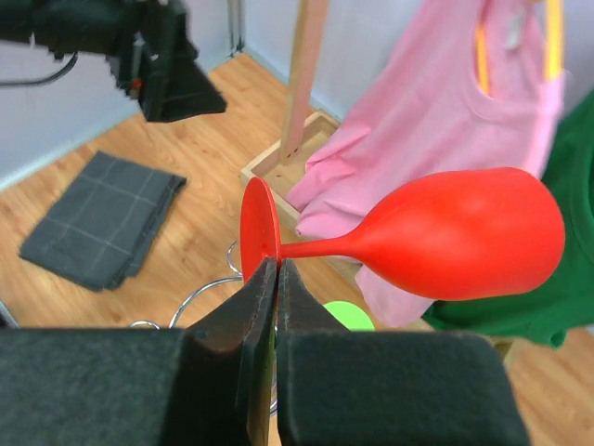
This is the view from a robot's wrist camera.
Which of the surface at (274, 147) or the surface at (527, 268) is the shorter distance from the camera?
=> It's the surface at (527, 268).
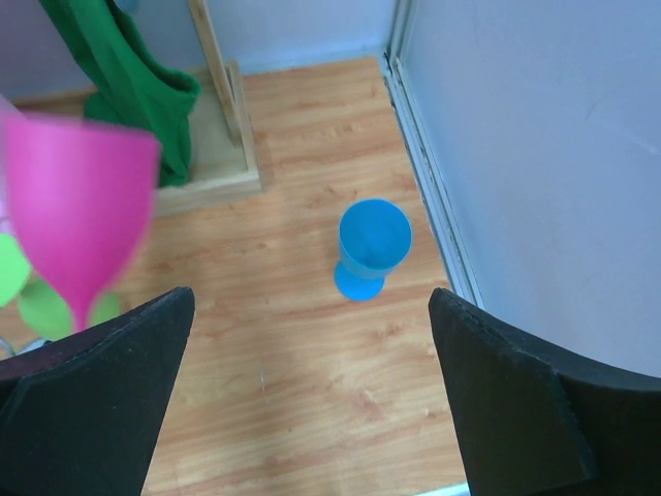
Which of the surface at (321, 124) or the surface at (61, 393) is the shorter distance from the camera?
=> It's the surface at (61, 393).
